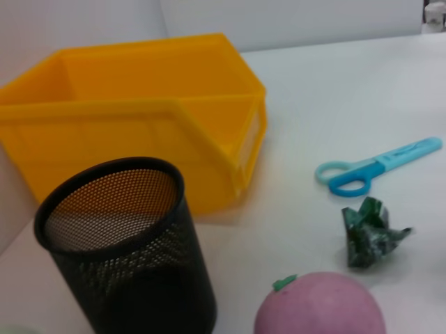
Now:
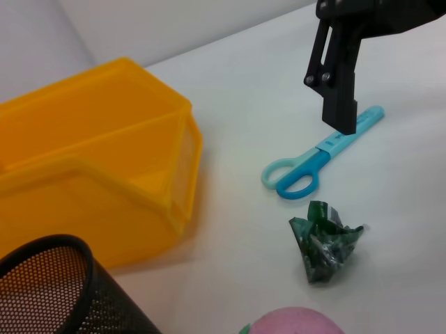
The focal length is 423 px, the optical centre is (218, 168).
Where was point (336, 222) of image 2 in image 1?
[385, 220]
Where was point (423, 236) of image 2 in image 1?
out of view
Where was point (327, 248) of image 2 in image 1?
[373, 239]
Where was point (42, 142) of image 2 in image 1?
[123, 91]
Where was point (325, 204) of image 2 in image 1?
[380, 202]
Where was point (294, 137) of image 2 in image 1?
[352, 146]
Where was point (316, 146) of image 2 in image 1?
[373, 157]
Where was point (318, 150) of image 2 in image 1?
[375, 161]
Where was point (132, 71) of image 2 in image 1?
[224, 47]
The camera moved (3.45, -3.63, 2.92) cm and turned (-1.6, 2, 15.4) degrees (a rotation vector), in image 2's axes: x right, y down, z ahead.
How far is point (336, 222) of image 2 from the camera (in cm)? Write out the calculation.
In image 1: (385, 220)
Lens distortion: small
With the camera's turn undone = (385, 220) rotated by (1.6, -2, -15.4) degrees = (374, 164)
Shift in y = 164 - 222 = -58 px
Pixels from centre = 164 - 168 = -4 px
Depth = (focal length * move down - pixels from centre * move ahead) / shift = (423 * (-3.63) - (-4) * 2.92) / (-58) = (-1535.49 - (-11.68)) / (-58) = -1523.81 / (-58) = 26.3 cm
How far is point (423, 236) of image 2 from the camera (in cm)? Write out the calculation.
In image 1: out of view, so can't triangulate
Depth ~ 26.2 cm
